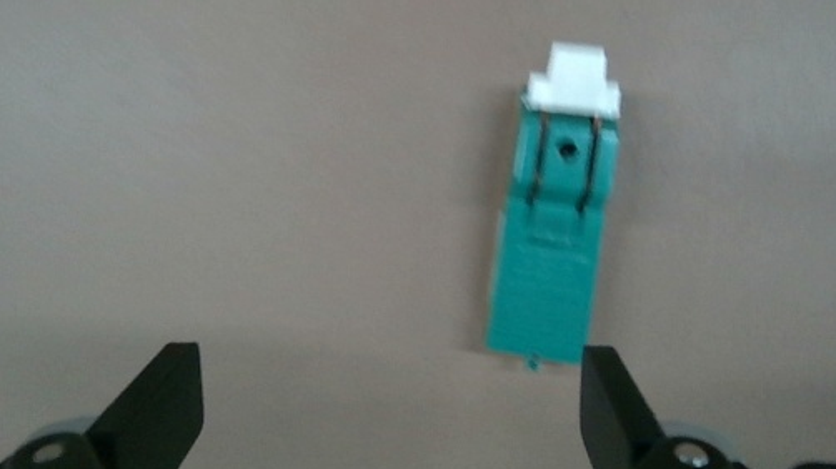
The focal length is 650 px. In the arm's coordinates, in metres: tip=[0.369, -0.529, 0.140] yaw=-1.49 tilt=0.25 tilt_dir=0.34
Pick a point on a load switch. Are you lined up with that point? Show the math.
Load switch: pixel (560, 225)
Where the gripper would land: (432, 312)
Gap right in the image ≈ 0.059 m
Gap up in the image ≈ 0.040 m
Image right, in the arm's axes = (cos(yaw), sin(yaw)) = (cos(-1.49), sin(-1.49)) = (0.081, -0.997)
Image up, in the arm's axes = (-sin(yaw), cos(yaw)) = (0.997, 0.081)
Move = gap right × image right + gap up × image up = 0.059 × (0.081, -0.997) + 0.040 × (0.997, 0.081) = (0.045, -0.056) m
Goal = tip + move = (0.369, -0.529) + (0.045, -0.056) = (0.414, -0.585) m
Distance to move = √(0.045² + (-0.056)²) = 0.072 m
Lined up (within 0.02 m)? 0.072 ≥ 0.02, so no
